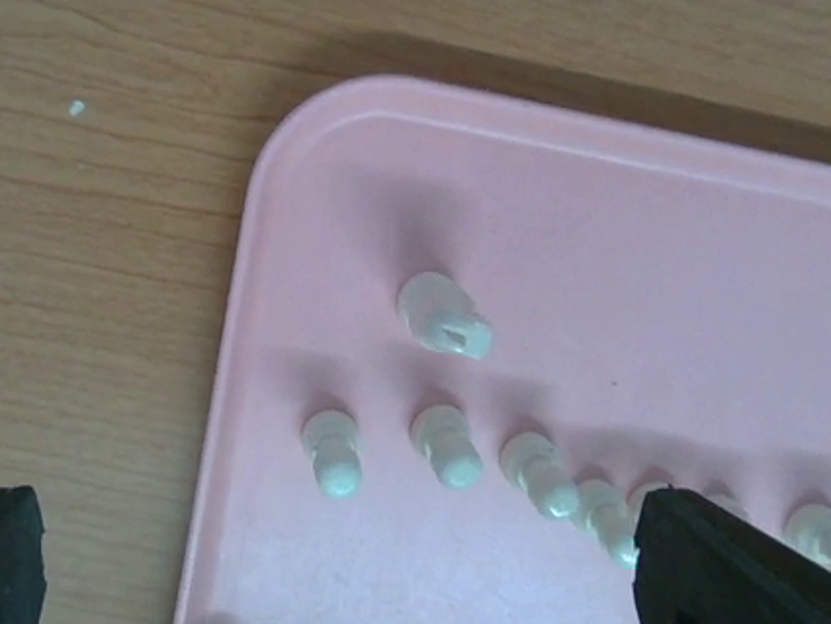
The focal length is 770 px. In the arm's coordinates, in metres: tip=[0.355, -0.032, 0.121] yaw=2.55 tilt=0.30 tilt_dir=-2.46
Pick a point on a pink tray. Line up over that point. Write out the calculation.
Pink tray: at (704, 310)
Going straight down, the gripper lands at: (303, 331)
Error right in the picture ≈ 0.111 m
Error up in the picture ≈ 0.003 m
Picture right, in the arm's axes = (cos(yaw), sin(yaw)) = (cos(2.55), sin(2.55)) = (-0.830, 0.558)
Picture up, in the arm's axes = (-sin(yaw), cos(yaw)) = (-0.558, -0.830)
Move = error right * picture right + error up * picture up = 0.111 * (-0.830, 0.558) + 0.003 * (-0.558, -0.830) = (-0.094, 0.059) m
Target = tip + move = (0.355, -0.032) + (-0.094, 0.059) = (0.261, 0.027) m
Length of the move = sqrt((-0.094)^2 + 0.059^2) = 0.111 m
Lined up to begin with (within 0.02 m)? 0.111 >= 0.02, so no
